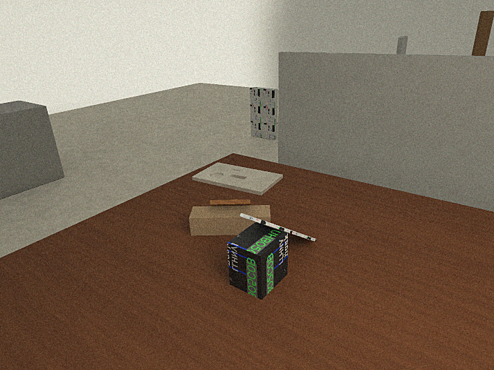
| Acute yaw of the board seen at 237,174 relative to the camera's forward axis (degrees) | 58 |
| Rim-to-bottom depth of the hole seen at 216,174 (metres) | 0.005 |
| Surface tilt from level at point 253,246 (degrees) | 0 |
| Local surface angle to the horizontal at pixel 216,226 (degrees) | 90 |
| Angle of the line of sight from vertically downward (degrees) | 66 |
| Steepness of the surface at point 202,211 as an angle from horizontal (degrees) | 0 |
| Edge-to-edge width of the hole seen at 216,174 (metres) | 0.030 |
